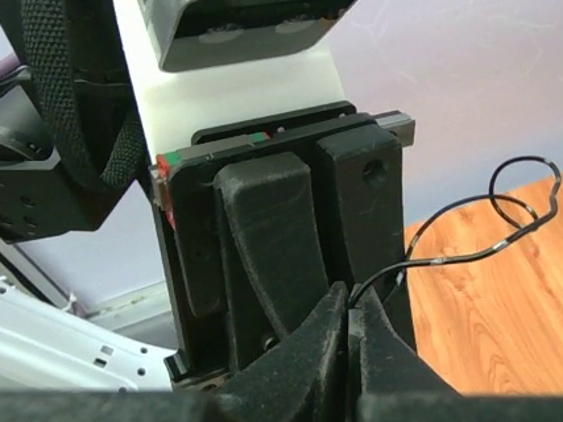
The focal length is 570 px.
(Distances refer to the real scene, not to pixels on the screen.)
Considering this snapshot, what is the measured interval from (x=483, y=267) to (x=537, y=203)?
0.383 feet

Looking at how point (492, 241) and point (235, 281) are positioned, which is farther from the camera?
point (492, 241)

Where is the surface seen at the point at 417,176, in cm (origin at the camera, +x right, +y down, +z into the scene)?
(17.7, -4.6, 72.2)

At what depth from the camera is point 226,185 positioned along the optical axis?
0.455 ft

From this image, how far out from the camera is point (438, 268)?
0.641m

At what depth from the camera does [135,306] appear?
0.796 m

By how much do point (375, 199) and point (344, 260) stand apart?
0.061ft

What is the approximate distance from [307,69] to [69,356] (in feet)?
1.131

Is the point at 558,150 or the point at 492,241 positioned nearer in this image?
the point at 492,241

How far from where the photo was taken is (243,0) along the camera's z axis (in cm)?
11.6

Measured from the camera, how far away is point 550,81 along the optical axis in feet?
2.119

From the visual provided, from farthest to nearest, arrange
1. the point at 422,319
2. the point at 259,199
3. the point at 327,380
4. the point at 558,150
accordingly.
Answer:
the point at 558,150, the point at 422,319, the point at 259,199, the point at 327,380

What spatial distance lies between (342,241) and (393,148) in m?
0.029

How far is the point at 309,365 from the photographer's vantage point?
0.089 m

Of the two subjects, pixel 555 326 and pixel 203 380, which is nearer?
pixel 203 380

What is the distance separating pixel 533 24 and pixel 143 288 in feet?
1.978

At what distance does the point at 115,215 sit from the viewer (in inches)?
29.07

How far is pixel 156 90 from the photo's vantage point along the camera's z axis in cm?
15.0

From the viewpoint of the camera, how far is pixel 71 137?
8.79 inches

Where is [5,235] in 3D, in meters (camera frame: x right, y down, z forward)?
(-0.125, 0.011, 0.283)

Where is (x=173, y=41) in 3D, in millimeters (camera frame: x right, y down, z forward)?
(-23, -36, 128)

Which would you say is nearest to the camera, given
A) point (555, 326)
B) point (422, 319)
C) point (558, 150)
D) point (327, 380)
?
point (327, 380)
